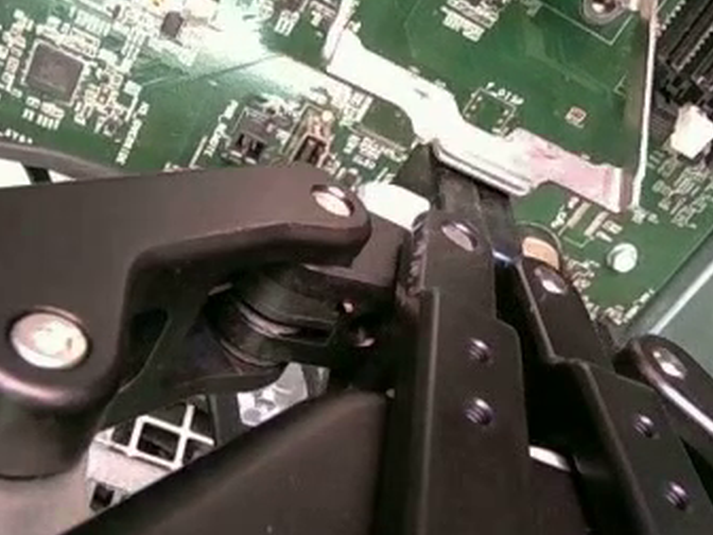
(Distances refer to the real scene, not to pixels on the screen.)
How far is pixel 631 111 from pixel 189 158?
10.6 centimetres

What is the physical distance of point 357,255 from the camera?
117mm

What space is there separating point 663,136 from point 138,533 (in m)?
0.17

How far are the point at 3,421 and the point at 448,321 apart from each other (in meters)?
0.05

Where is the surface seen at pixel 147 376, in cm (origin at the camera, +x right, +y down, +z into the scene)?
(-2.4, 1.2, 9.8)

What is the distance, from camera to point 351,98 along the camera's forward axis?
0.20 m

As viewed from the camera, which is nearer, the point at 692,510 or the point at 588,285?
the point at 692,510

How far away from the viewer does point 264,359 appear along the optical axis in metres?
0.11

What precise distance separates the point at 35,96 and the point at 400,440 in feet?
0.49

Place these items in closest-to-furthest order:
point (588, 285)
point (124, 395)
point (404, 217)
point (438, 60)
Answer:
1. point (124, 395)
2. point (404, 217)
3. point (438, 60)
4. point (588, 285)

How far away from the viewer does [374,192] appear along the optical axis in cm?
14.2

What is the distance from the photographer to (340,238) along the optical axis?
0.11 m

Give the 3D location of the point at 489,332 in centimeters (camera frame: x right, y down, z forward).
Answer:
(1.6, 0.8, 9.9)

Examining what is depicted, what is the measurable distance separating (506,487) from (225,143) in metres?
0.14

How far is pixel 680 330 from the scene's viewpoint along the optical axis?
21.7 cm

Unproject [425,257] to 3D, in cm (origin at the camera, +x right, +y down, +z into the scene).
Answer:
(0.9, -0.1, 11.3)

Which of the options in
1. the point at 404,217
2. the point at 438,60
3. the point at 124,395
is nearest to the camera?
the point at 124,395

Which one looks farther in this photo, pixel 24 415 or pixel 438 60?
pixel 438 60

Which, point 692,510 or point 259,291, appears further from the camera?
point 259,291

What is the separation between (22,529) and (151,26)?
0.14 metres

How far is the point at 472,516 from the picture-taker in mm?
70

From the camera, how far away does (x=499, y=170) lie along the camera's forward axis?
15.6cm

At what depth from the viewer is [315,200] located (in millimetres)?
112
